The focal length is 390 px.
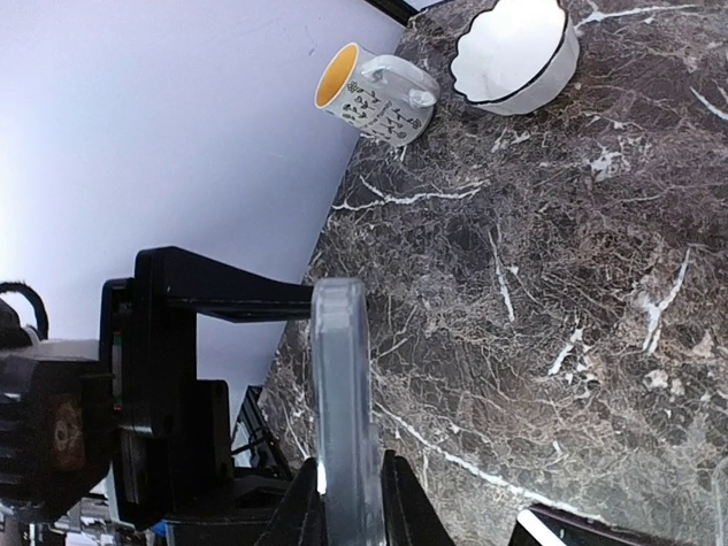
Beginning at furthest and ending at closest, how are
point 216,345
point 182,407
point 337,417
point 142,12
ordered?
1. point 216,345
2. point 142,12
3. point 182,407
4. point 337,417

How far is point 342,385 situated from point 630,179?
26.6 centimetres

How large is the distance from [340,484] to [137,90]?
0.573 meters

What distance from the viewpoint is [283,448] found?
0.522m

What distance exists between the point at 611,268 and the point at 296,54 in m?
0.536

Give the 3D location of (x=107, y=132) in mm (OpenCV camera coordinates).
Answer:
(-357, -197, 446)

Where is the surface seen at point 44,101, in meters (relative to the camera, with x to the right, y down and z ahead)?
(-0.439, -0.238, 0.382)

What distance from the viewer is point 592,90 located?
0.269 m

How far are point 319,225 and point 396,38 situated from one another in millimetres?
365

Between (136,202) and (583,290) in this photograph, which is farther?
(136,202)

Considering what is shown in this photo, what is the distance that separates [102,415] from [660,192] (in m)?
0.315

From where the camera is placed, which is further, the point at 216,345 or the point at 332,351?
the point at 216,345

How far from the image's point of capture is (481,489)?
0.266m

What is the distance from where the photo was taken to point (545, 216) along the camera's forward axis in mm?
289

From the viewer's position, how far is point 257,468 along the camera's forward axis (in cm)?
50.1

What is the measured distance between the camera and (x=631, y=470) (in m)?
0.183

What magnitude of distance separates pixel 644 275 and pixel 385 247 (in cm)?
28.7

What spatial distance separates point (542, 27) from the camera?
0.288m

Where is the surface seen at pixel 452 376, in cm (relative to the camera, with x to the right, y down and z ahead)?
(7.6, 8.8, 32.5)

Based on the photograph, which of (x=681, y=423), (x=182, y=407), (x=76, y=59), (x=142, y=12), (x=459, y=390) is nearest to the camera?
(x=182, y=407)

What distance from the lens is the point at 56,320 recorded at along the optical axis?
0.472m

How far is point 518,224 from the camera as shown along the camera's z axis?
0.310m

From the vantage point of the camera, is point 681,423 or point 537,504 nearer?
point 681,423
